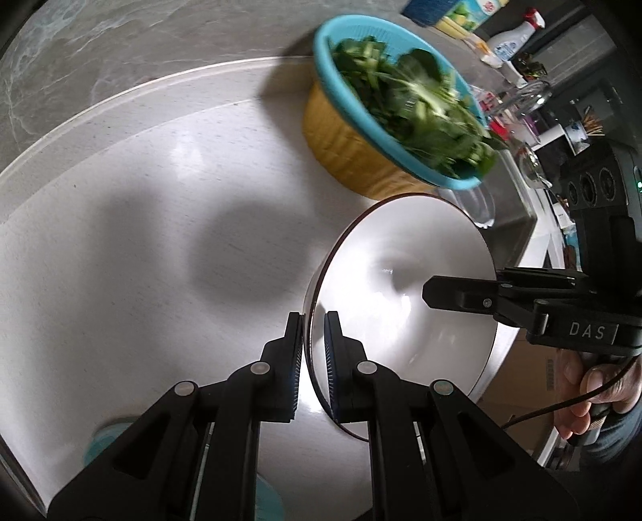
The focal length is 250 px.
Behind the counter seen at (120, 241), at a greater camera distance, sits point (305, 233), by 0.08 metres.
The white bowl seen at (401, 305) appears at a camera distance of 0.15 metres.
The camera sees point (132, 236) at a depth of 0.19 metres.
